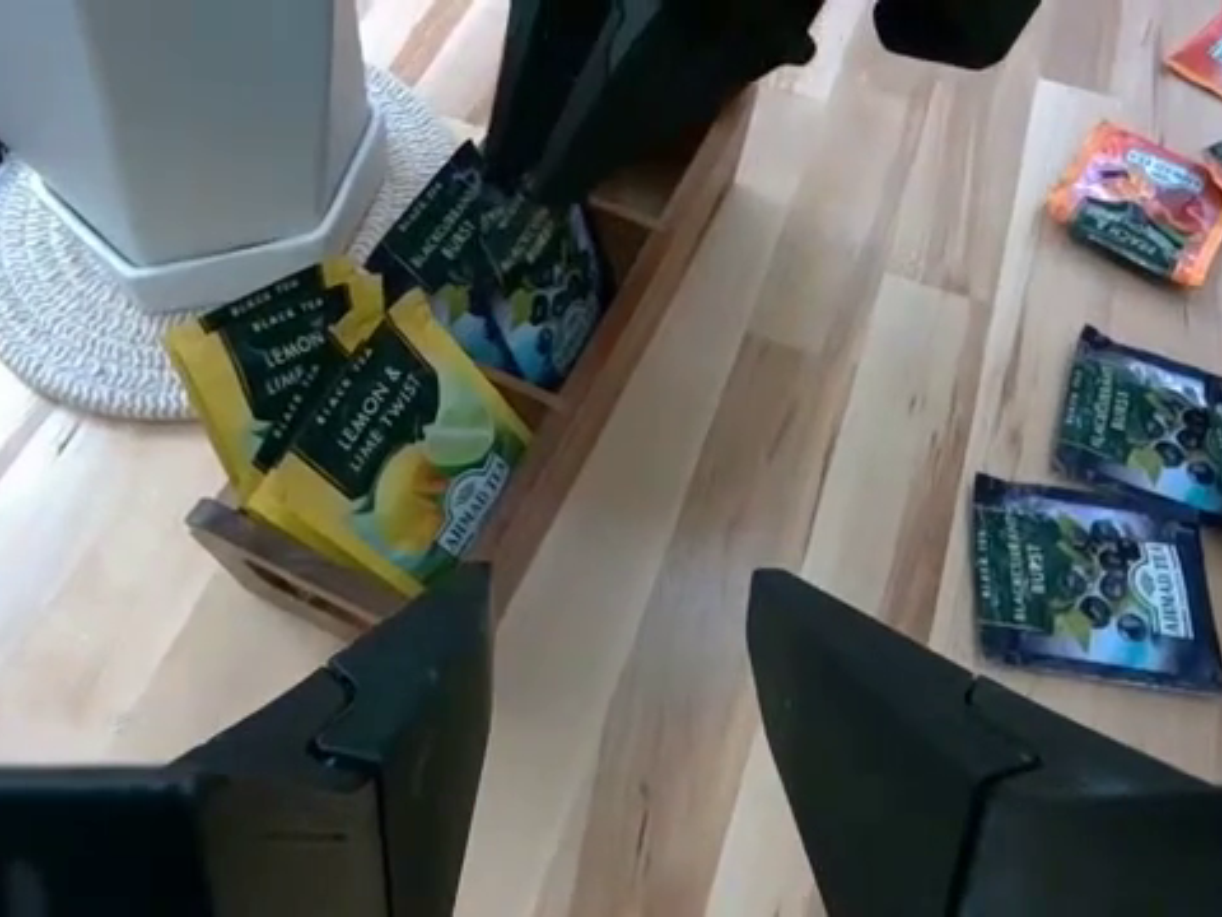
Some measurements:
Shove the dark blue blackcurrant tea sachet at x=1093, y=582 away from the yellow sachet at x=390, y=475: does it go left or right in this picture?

right

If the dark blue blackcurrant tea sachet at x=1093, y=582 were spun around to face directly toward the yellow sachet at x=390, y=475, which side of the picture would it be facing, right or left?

left

